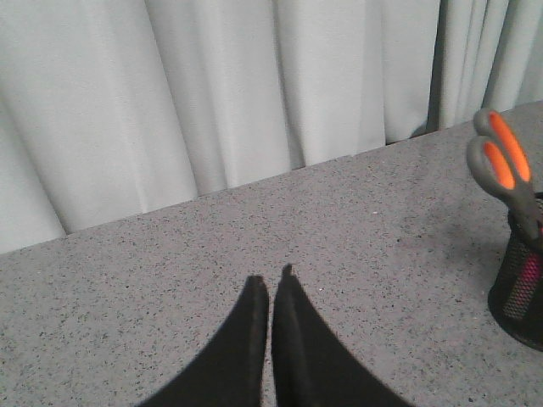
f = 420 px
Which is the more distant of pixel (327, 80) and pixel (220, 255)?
Pixel (327, 80).

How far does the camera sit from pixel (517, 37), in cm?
63.6 cm.

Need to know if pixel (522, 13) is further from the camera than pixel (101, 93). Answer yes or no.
Yes.

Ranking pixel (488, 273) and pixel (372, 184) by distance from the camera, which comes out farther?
Pixel (372, 184).

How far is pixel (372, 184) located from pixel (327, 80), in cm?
14.2 cm.

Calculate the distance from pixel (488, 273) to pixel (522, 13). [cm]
43.0 cm.

